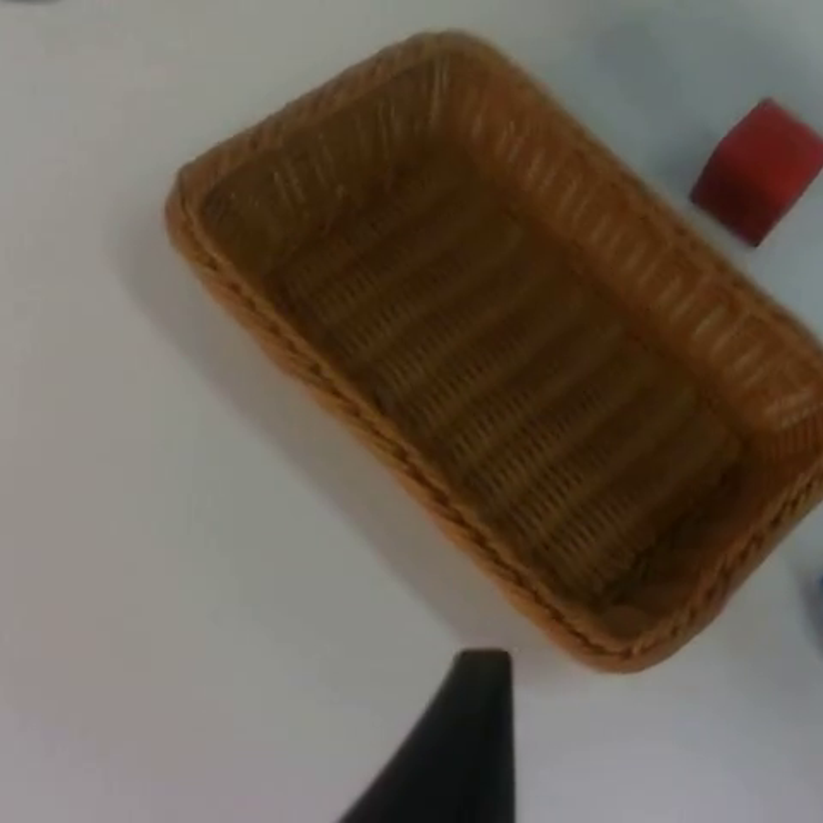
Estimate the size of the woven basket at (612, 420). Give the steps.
Actual span ~ 29.3 cm
Edges: (299, 101), (756, 565)
Apparent span = sqrt((756 - 299)**2 + (565 - 101)**2) = 651 px
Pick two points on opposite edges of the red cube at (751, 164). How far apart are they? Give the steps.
Actual span ~ 4.9 cm
Edges: (720, 141), (796, 198)
Apparent span = sqrt((796 - 720)**2 + (198 - 141)**2) = 95 px
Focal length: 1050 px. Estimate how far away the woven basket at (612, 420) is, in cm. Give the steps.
Depth = focal length * actual span / apparent span = 1050 * 29.3 / 651 = 47.3 cm
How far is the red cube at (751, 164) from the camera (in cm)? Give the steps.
Depth = focal length * actual span / apparent span = 1050 * 4.9 / 95 = 54.2 cm
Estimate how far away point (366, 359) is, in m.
0.50
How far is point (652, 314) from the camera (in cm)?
53.4
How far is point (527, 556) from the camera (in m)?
0.48
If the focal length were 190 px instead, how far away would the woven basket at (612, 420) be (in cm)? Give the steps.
Depth = focal length * actual span / apparent span = 190 * 29.3 / 651 = 8.6 cm
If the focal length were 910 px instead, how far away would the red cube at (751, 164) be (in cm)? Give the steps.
Depth = focal length * actual span / apparent span = 910 * 4.9 / 95 = 46.9 cm
